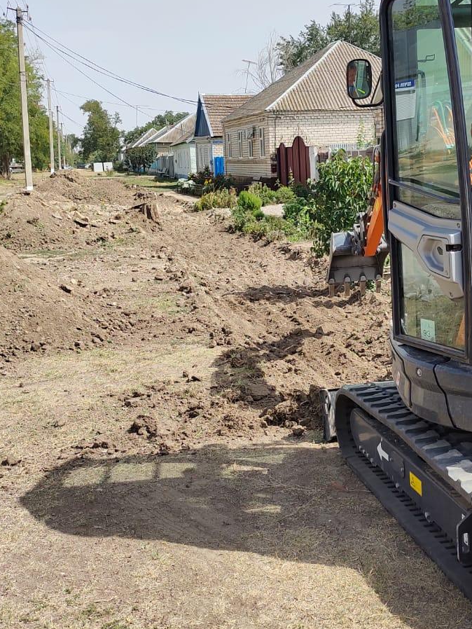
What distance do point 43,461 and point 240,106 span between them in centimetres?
4619

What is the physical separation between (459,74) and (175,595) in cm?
305

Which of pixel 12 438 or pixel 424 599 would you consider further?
pixel 12 438

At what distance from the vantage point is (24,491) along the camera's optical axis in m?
6.26

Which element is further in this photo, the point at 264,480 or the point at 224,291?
the point at 224,291

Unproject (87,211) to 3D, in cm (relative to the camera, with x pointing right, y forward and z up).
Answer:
(-481, 2748, 334)

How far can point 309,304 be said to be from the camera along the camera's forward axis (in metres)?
12.3

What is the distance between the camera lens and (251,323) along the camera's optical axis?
1161 cm

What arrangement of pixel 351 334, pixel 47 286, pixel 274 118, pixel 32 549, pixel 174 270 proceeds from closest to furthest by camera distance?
pixel 32 549, pixel 351 334, pixel 47 286, pixel 174 270, pixel 274 118

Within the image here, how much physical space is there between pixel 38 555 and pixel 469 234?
317 cm

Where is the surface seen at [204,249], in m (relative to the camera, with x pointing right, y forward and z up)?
(-0.76, 20.29, 1.57)

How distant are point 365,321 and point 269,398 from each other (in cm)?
305

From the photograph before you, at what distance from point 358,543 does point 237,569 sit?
0.74m

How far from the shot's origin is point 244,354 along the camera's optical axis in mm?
9508

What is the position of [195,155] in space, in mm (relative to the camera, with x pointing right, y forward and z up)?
(-3160, 64703, 12278)

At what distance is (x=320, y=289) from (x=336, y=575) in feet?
29.8

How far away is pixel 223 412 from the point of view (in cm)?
760

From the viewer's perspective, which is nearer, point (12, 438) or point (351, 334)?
point (12, 438)

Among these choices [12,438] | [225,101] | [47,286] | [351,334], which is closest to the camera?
[12,438]

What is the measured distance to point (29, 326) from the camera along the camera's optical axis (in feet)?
35.2

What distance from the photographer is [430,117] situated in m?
4.36

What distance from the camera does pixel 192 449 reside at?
6875mm

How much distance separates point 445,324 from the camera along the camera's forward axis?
172 inches
